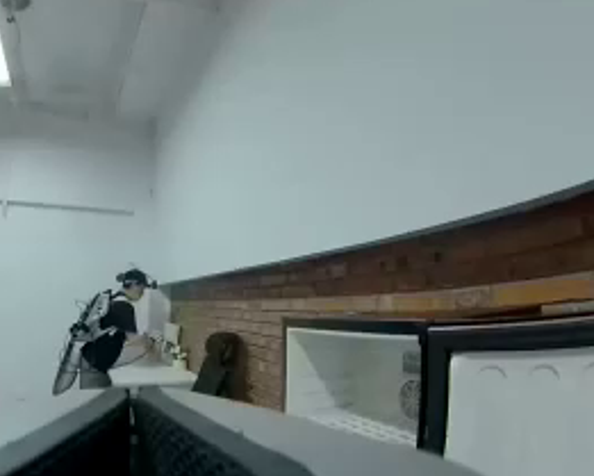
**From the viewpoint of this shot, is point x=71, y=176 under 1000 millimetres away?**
No.

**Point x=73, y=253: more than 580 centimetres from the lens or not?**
No.

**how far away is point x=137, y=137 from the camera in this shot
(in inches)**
121.1 inches.

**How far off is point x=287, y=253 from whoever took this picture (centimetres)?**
130.8 centimetres.

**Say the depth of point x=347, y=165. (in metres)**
1.086 metres.

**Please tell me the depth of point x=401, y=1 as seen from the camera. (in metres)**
0.889 metres.

